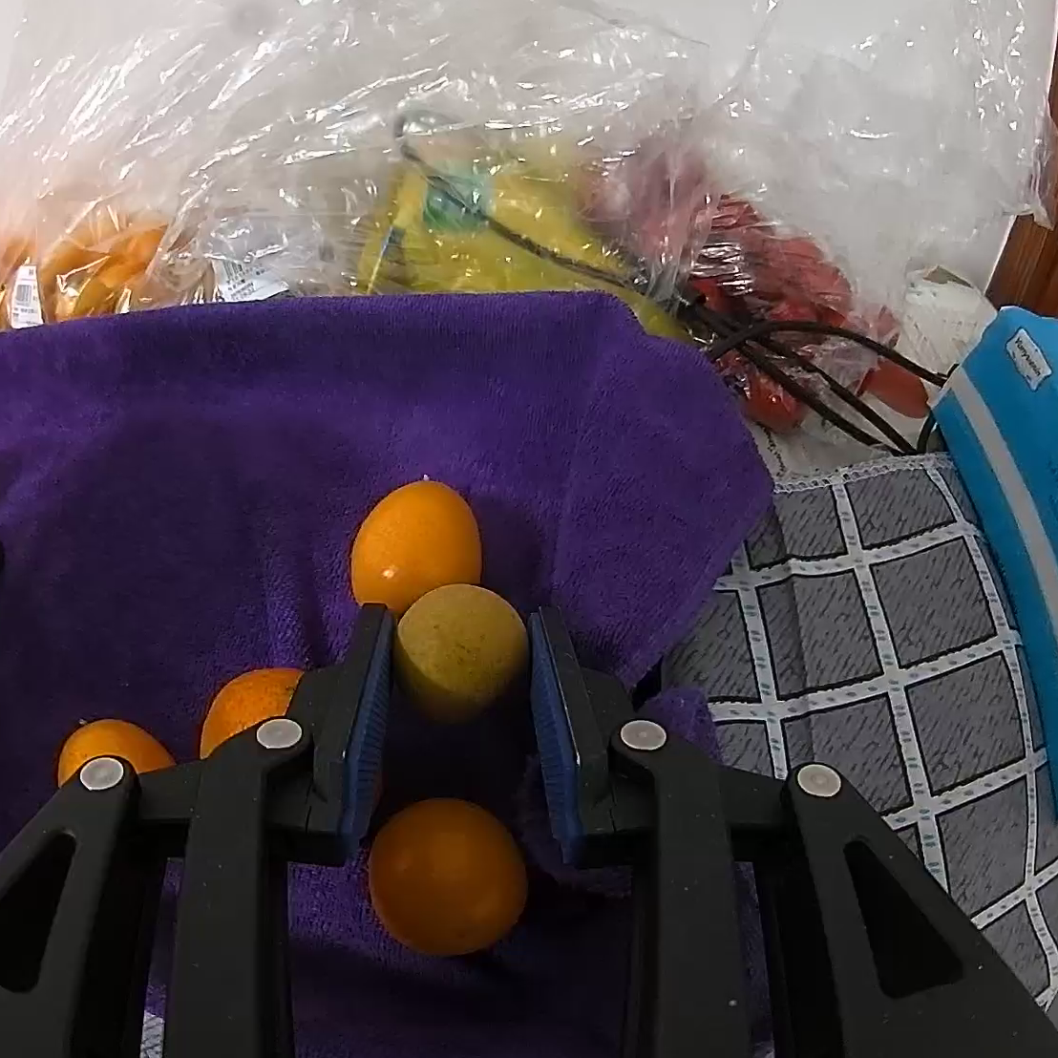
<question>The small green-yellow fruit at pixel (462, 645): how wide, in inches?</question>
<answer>About 1.0 in.</answer>
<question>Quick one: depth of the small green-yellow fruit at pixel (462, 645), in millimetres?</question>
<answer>106 mm.</answer>
